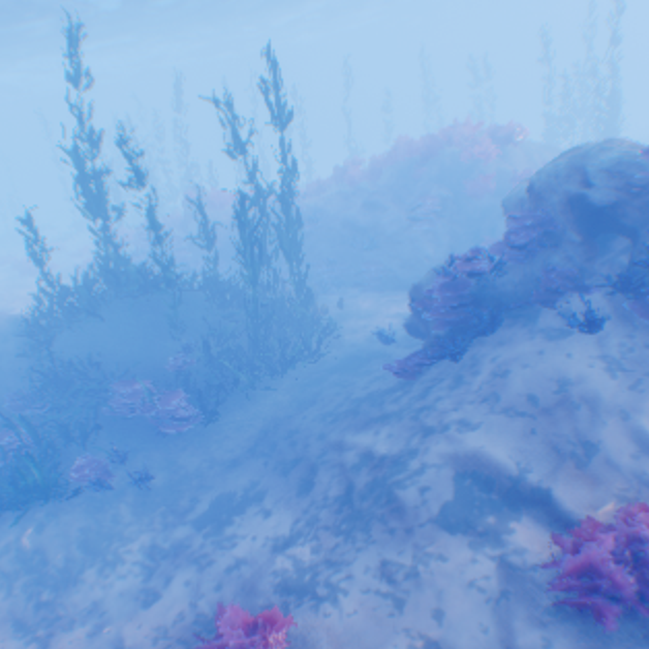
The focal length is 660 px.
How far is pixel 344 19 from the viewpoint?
67.3m

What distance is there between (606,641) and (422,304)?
730 cm

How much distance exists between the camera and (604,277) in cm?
1128

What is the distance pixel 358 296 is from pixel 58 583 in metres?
14.0

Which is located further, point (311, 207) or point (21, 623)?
point (311, 207)

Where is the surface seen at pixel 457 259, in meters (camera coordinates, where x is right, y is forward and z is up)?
(2.40, 12.62, 1.08)

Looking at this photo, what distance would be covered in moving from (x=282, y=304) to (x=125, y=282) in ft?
14.5

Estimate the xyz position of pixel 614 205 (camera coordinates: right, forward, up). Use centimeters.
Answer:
(482, 1185, 187)

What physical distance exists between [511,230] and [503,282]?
1.03 metres

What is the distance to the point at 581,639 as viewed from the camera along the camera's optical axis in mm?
7107

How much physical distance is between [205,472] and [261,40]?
6652 centimetres

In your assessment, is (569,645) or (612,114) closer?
(569,645)

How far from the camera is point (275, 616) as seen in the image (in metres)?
8.53

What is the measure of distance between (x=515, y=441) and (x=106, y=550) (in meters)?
8.17

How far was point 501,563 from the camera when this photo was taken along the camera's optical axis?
8235 mm

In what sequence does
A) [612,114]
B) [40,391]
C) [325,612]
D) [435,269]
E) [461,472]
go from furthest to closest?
[612,114] → [40,391] → [435,269] → [461,472] → [325,612]

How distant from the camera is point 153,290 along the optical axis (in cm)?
1856

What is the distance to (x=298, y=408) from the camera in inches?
584

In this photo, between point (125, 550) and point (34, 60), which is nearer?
point (125, 550)

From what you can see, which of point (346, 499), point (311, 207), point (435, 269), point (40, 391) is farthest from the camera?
point (311, 207)

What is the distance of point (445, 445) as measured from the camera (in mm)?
10307

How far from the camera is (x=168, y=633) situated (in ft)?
32.1

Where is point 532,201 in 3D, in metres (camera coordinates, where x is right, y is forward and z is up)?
(3.91, 13.39, 2.22)
